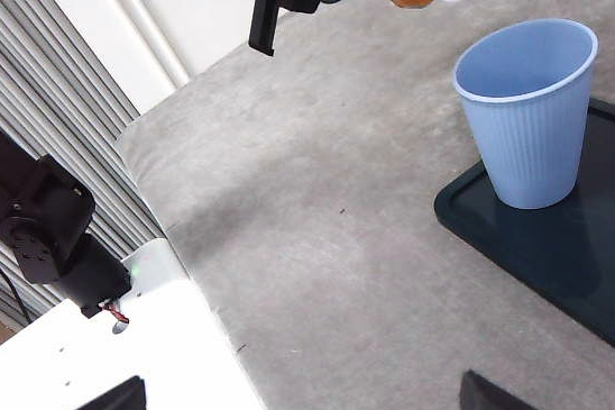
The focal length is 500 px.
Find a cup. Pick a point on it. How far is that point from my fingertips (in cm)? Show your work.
Where the fingertips would meet: at (307, 389), depth ≈ 12.3 cm
Cup: at (522, 79), depth ≈ 35.2 cm
Forward = object depth − fingertip depth = 35.2 − 12.3 = 22.9 cm
Right of the fingertips ≈ 15.1 cm
Down from the fingertips ≈ -16.0 cm
Total distance = √(forward² + right² + down²) = √(22.9² + 15.1² + (-16.0)²) = 31.8 cm
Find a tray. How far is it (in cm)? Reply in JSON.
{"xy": [581, 252], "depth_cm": 33.4}
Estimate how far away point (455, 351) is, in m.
0.33
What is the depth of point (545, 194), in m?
0.36
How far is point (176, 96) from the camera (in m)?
0.80
